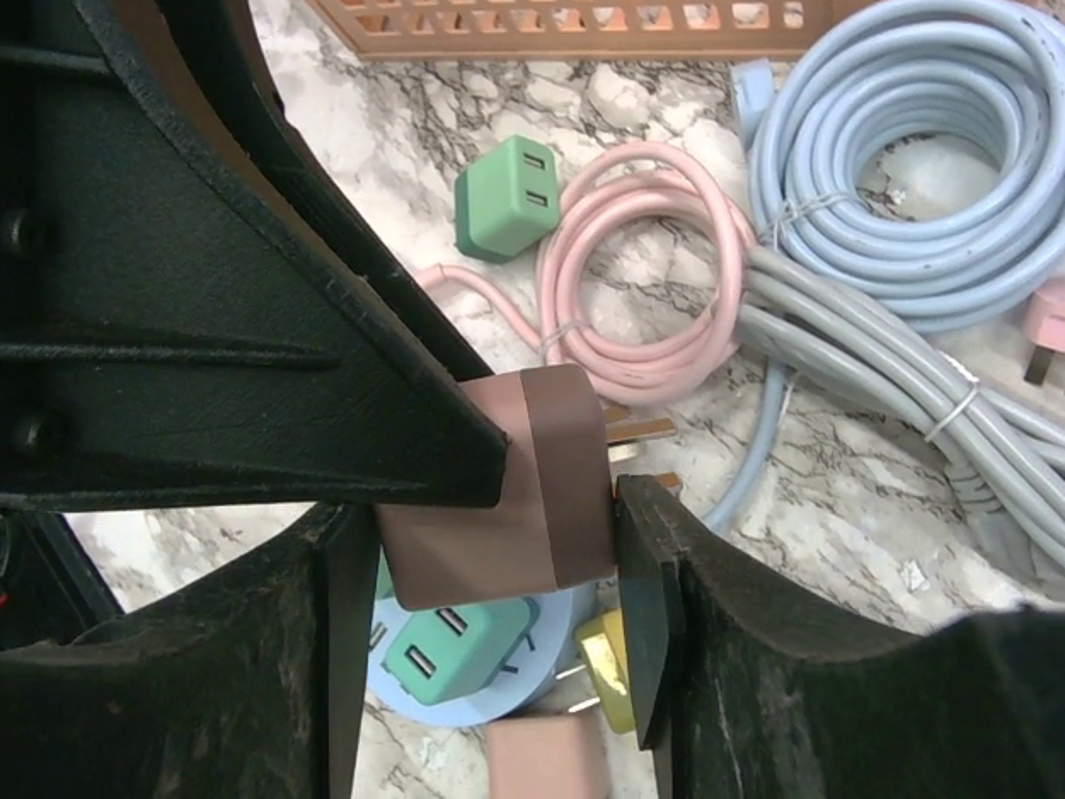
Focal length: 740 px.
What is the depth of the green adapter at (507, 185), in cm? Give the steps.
Real span ≈ 5.2 cm
Edges: (507, 138), (507, 259)
Span in the image = 259 − 138 = 121 px
Distance from the camera = focal length × real span / span in the image = 740 × 5.2 / 121 = 31.8 cm
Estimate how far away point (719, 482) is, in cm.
29.4
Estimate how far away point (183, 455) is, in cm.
11.7
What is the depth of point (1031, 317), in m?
0.243
